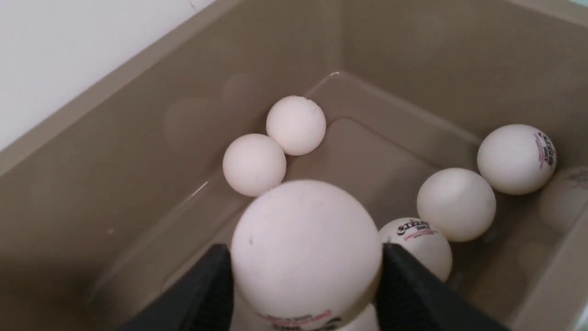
the spot at pixel (555, 94) depth value ... 0.225 meters
the spot at pixel (284, 128)/the spot at pixel (255, 282) closer to camera ... the spot at pixel (255, 282)
depth reading for the spot at pixel (526, 59) ... 0.226 meters
